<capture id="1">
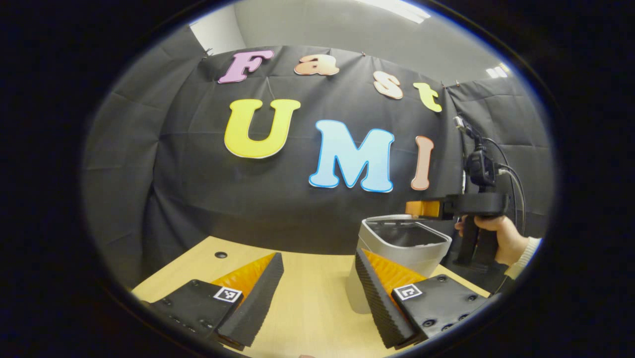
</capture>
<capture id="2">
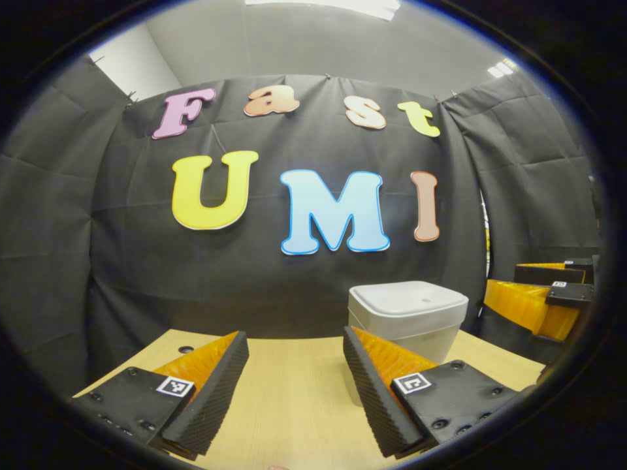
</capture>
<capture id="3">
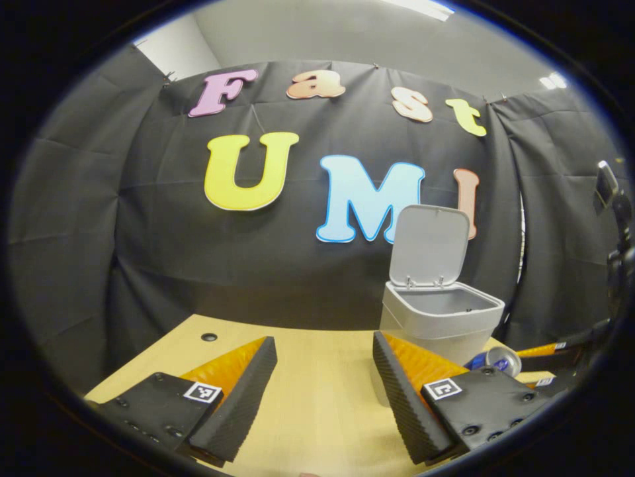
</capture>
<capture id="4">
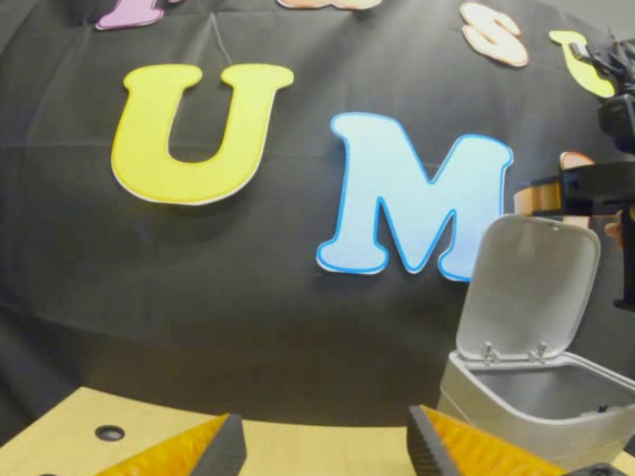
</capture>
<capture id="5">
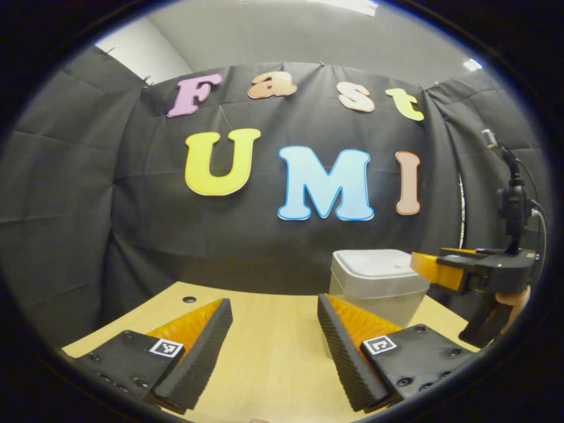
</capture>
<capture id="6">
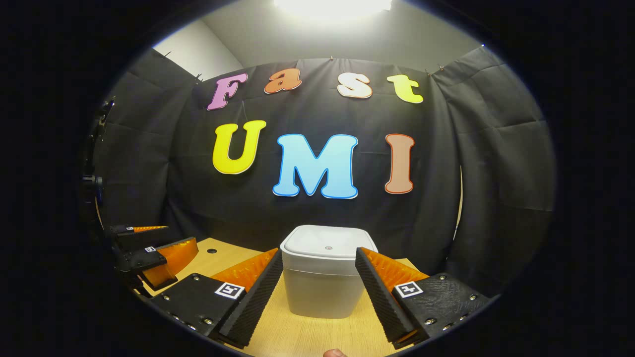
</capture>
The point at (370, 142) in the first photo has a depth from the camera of 692 millimeters.
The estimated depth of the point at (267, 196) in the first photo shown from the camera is 679 millimeters.
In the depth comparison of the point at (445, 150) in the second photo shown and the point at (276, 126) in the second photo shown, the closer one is the point at (276, 126) in the second photo shown.
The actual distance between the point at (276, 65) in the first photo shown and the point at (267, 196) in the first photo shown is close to 817 millimeters.
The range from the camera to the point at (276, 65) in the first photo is 645 millimeters.
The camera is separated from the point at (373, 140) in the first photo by 693 millimeters.
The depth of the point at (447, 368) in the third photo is 73 millimeters.
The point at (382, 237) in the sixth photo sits 666 millimeters from the camera.
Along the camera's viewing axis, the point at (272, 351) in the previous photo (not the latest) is 388 millimeters out.
